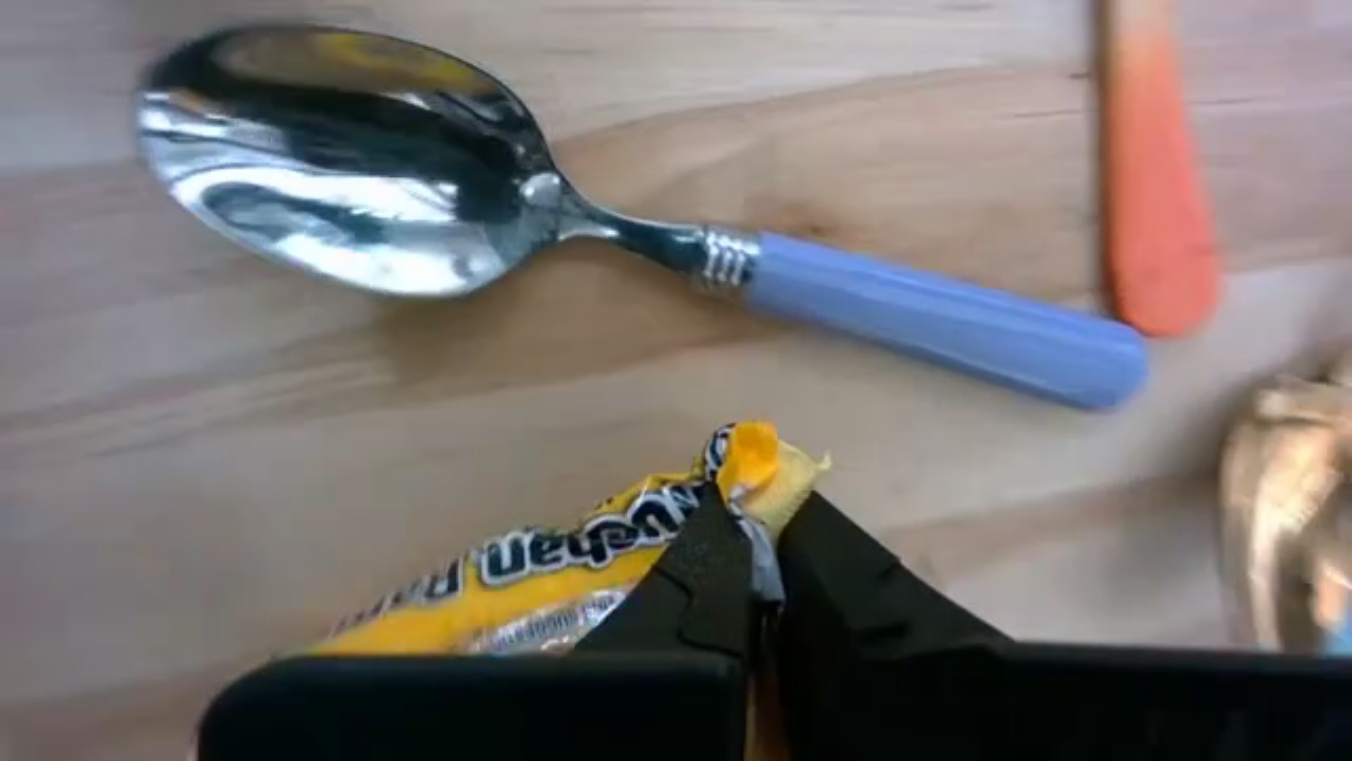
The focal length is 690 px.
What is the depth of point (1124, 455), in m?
0.156
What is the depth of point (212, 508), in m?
0.120
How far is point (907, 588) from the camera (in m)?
0.070
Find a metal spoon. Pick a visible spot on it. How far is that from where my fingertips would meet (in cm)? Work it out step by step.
Where the fingertips would meet: at (745, 507), depth ≈ 11.0 cm
Metal spoon: at (345, 146), depth ≈ 9.4 cm
Forward = object depth − fingertip depth = 9.4 − 11.0 = -1.6 cm
Right of the fingertips ≈ -5.7 cm
Down from the fingertips ≈ -5.2 cm
Total distance = √(forward² + right² + down²) = √((-1.6)² + (-5.7)² + (-5.2)²) = 7.9 cm
